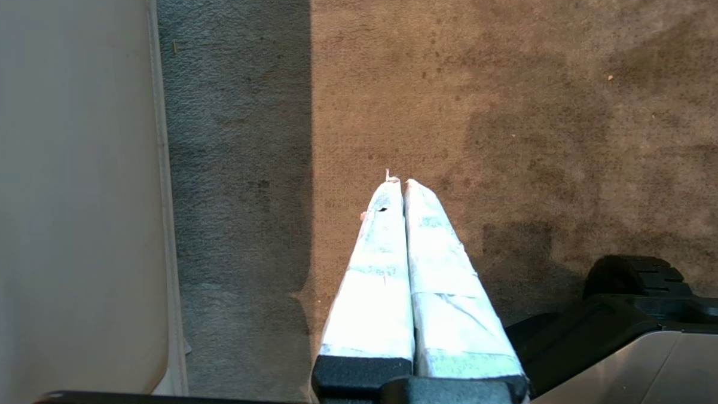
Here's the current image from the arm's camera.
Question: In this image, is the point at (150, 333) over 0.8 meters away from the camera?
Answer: no

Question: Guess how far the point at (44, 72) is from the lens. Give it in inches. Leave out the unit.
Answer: 9

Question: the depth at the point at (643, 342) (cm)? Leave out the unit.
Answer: 32

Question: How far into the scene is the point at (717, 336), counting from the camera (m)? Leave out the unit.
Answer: 0.31

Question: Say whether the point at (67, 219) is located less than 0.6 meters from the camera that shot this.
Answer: yes

